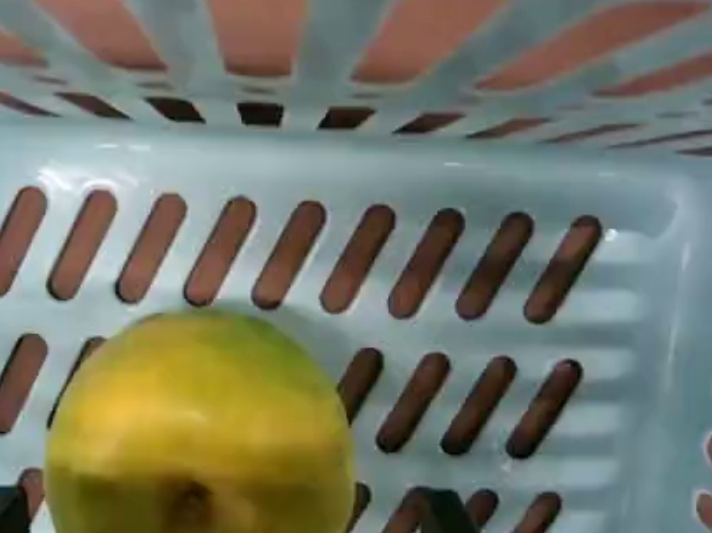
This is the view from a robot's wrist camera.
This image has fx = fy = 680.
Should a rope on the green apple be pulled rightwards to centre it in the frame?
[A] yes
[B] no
[A]
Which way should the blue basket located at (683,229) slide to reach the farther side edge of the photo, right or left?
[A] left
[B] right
[A]
